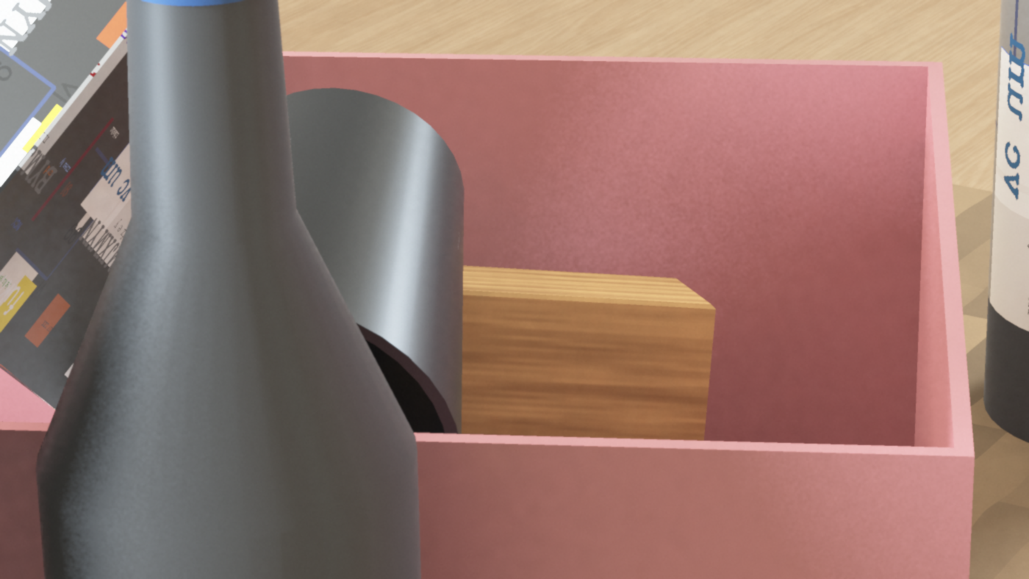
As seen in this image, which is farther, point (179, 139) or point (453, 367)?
point (453, 367)

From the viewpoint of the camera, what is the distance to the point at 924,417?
868 millimetres

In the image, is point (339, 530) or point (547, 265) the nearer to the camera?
point (339, 530)

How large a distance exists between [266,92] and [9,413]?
1.302 ft

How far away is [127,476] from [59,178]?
18.4 cm

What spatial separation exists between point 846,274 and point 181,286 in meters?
0.363

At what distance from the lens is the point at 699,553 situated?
0.684 m

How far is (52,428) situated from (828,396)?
1.202ft

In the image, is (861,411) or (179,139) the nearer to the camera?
(179,139)

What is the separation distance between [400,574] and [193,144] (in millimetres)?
98

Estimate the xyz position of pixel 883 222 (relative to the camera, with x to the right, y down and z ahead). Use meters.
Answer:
(0.106, -0.019, 0.924)

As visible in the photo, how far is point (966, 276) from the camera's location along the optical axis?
120.6cm

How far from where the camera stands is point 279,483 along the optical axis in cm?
60.7

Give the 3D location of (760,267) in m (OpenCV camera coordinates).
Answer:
(0.072, -0.006, 0.933)

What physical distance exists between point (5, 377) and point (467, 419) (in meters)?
0.221

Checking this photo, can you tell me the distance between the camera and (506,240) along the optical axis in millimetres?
938

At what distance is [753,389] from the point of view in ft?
3.111

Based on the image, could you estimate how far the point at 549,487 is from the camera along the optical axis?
68.2 cm

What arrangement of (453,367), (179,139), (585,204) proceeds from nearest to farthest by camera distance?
(179,139), (453,367), (585,204)

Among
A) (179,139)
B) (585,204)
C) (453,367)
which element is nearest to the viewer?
(179,139)

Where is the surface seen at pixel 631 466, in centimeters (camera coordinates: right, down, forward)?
(2.5, 3.8, 67.8)

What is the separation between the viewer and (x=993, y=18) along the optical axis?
4.470 metres

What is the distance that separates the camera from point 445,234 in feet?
2.458
